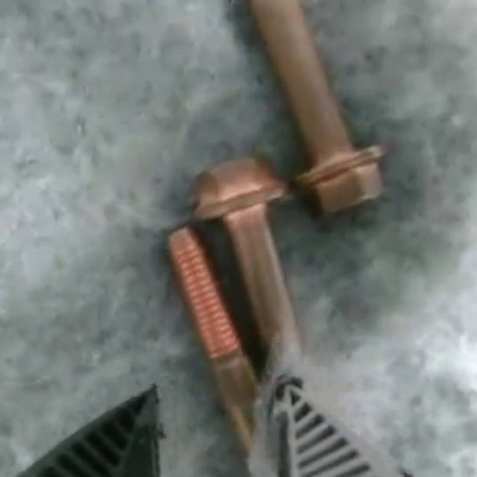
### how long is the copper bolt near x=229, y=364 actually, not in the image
It comes to about 0.045 metres.

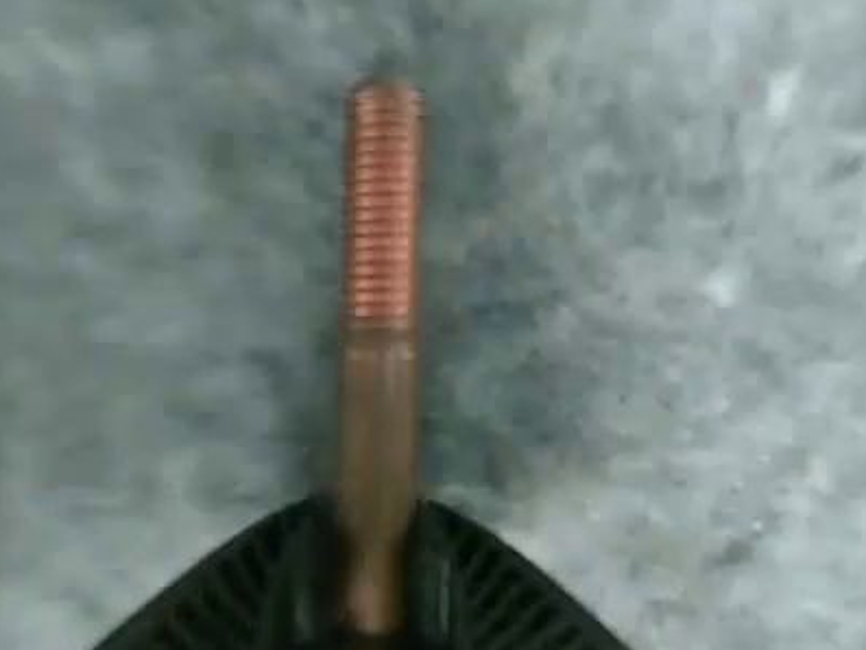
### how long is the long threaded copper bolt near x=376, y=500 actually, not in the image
It comes to about 0.069 metres.

